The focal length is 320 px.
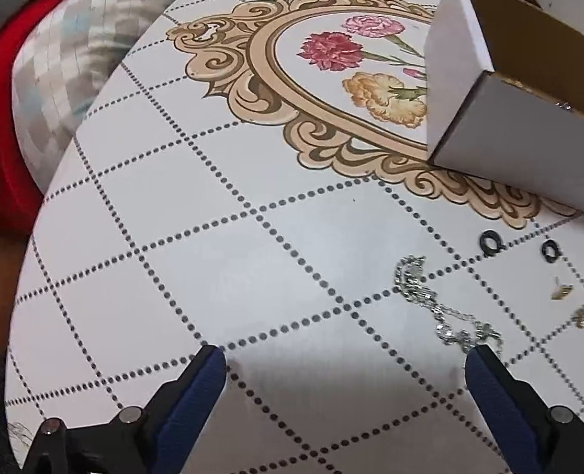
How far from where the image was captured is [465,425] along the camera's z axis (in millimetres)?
115

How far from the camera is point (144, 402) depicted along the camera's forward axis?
0.407 feet

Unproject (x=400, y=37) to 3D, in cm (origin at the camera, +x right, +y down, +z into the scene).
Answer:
(7.6, -15.6, 20.3)

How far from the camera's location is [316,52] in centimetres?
19.4

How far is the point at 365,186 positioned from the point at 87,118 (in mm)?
195

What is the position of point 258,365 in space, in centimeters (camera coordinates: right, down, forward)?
(-1.6, 5.4, 13.0)

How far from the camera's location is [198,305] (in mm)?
139

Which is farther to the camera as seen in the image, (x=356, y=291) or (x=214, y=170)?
(x=214, y=170)

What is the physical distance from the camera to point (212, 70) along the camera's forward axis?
7.50 inches

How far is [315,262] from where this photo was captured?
0.474 ft

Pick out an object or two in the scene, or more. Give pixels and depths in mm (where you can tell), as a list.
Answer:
- box (541,153): 121 mm
- silver chain necklace (437,308)

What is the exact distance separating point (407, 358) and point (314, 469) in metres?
0.07

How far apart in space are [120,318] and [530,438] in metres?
0.17

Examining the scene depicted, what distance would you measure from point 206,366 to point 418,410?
0.09 m

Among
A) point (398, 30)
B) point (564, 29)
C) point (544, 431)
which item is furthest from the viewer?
point (398, 30)

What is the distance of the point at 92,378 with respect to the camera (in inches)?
5.02

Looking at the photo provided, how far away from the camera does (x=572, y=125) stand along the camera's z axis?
0.10 meters

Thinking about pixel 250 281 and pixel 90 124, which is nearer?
pixel 250 281
